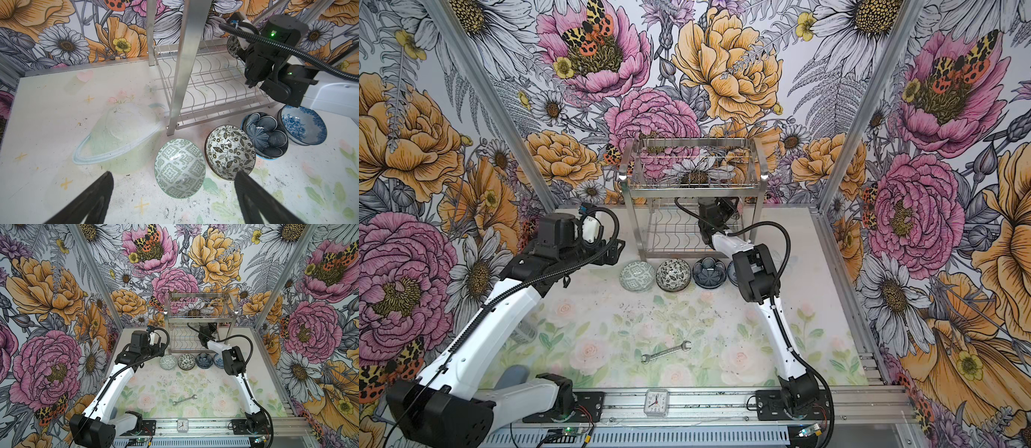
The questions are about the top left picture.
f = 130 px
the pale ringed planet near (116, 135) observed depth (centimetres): 35.8
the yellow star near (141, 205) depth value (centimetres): 29.5
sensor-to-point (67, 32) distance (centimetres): 37.9
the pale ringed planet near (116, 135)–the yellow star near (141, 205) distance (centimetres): 17.7
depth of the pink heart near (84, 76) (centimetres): 43.4
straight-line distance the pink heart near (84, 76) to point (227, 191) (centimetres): 55.3
